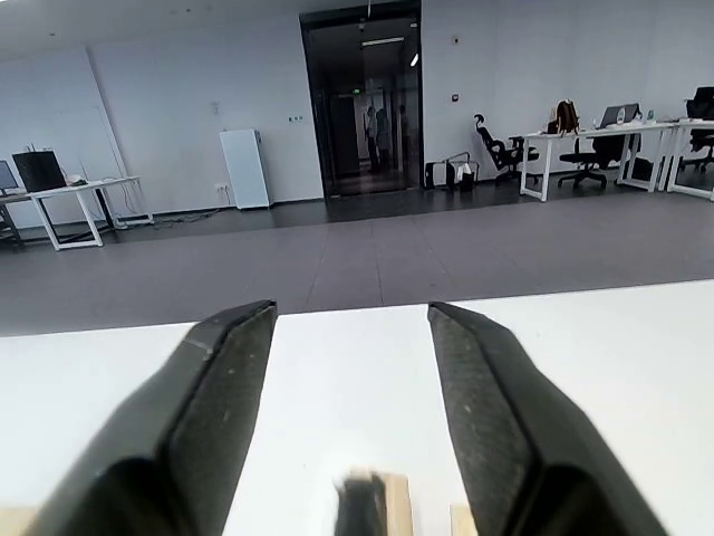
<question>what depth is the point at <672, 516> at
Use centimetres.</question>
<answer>The depth is 17.6 centimetres.</answer>
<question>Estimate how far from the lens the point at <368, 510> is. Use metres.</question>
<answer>Roughly 0.195 metres.</answer>
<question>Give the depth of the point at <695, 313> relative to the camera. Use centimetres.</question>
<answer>35.6 centimetres.</answer>
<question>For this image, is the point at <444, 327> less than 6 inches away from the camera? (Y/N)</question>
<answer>Y</answer>
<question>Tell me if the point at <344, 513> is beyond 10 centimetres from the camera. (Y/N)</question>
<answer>Y</answer>
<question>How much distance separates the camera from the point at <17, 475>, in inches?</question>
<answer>I'd estimate 9.6 inches.</answer>
